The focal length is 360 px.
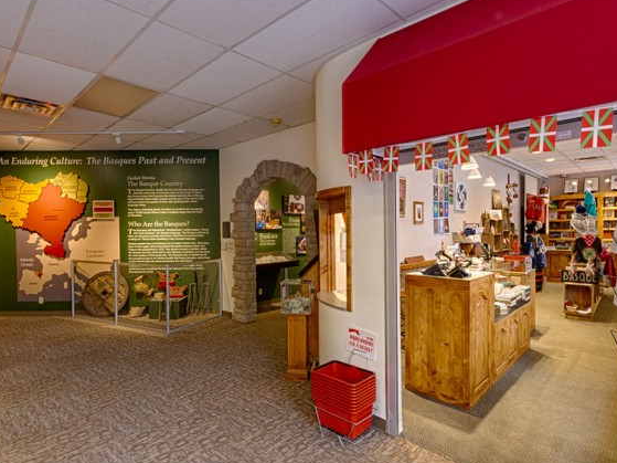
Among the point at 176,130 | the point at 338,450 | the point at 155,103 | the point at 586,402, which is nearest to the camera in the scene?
the point at 338,450

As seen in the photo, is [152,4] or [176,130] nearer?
[152,4]

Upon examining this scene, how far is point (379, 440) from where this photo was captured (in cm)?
273

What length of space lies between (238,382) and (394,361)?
1.76m

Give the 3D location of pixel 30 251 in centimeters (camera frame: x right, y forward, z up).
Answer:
(-495, 651, -35)

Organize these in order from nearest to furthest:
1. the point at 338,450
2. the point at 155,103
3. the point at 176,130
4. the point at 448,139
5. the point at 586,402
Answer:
the point at 448,139
the point at 338,450
the point at 586,402
the point at 155,103
the point at 176,130

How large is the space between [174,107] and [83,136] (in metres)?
2.28

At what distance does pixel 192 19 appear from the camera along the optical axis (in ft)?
8.06

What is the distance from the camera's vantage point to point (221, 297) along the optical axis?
6.45 metres

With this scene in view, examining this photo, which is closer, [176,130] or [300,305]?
[300,305]

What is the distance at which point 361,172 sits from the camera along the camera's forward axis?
2.73m

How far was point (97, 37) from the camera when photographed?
8.74 feet

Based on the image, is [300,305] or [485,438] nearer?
[485,438]

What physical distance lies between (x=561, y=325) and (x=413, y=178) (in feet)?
11.1

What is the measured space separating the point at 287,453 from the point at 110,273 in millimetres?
4900

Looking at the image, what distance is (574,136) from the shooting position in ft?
6.26

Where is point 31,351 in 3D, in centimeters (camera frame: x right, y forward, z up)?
(-359, 472, -156)

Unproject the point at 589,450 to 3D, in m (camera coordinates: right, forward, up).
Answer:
(1.98, 2.54, -1.54)

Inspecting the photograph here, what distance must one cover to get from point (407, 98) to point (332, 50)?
948 mm

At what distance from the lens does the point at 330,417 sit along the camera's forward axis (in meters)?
2.80

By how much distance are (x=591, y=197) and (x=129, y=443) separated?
26.2 ft

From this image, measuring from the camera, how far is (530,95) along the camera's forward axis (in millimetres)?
1794

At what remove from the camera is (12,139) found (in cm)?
567
